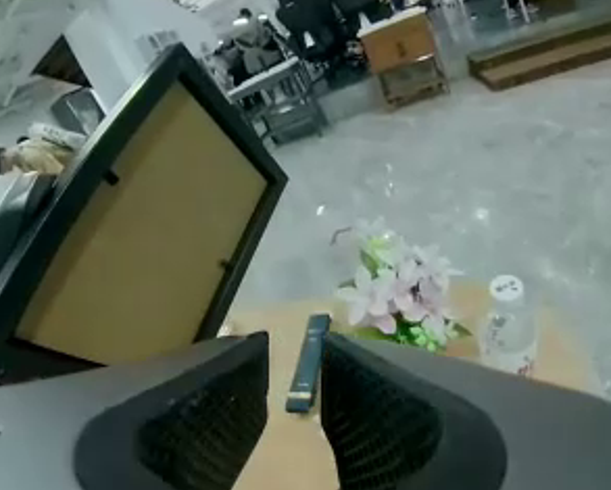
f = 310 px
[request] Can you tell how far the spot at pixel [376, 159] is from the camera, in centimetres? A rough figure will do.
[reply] Somewhere near 209 centimetres.
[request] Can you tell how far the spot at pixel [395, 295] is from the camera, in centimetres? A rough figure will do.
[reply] Somewhere near 39 centimetres.
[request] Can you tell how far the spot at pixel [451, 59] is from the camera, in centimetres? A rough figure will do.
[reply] Somewhere near 256 centimetres.
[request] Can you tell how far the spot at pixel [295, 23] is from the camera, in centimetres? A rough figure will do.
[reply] Somewhere near 288 centimetres.
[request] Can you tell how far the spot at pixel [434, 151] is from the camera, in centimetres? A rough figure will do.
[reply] Somewhere near 182 centimetres.
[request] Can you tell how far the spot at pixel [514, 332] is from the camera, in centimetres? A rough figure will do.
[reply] Somewhere near 27 centimetres.
